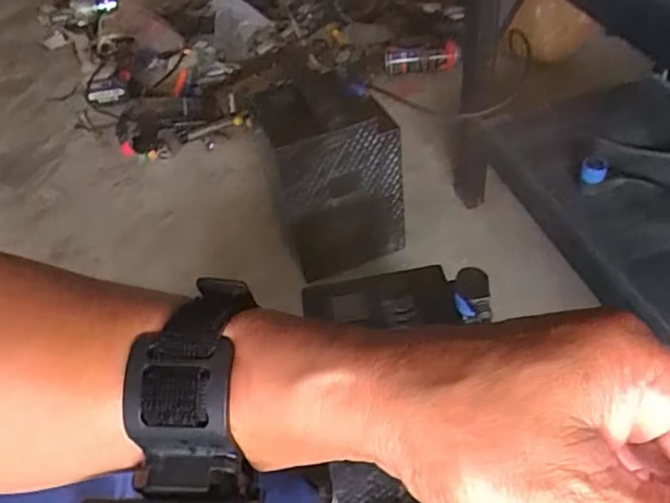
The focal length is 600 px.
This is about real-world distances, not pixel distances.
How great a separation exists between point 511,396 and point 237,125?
3.731 ft

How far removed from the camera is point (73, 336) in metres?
0.207

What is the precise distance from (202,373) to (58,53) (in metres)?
1.568

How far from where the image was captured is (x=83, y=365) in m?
0.205

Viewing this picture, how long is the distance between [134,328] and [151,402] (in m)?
0.029

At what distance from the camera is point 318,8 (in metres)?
1.557

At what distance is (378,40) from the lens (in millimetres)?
1481

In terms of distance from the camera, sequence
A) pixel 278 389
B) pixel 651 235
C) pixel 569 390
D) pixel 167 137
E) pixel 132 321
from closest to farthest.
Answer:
pixel 569 390
pixel 278 389
pixel 132 321
pixel 651 235
pixel 167 137

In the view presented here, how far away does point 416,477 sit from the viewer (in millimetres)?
176

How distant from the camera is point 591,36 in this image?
4.379 ft

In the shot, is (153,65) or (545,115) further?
(153,65)

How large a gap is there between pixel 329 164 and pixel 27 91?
109.1 centimetres

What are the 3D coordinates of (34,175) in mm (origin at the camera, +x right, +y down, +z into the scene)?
(-638, -162, 1267)

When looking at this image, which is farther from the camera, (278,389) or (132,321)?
(132,321)

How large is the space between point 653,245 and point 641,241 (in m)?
0.016

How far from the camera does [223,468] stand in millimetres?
204

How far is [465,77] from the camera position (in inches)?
41.80

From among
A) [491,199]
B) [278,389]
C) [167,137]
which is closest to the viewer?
[278,389]

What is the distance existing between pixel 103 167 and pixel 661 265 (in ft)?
3.341

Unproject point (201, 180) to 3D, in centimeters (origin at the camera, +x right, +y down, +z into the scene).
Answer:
(-26.0, -13.8, 115.9)

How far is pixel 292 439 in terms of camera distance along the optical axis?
19.4cm

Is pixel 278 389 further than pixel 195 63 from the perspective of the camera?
No

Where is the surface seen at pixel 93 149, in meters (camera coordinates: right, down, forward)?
(-0.516, -0.217, 1.273)
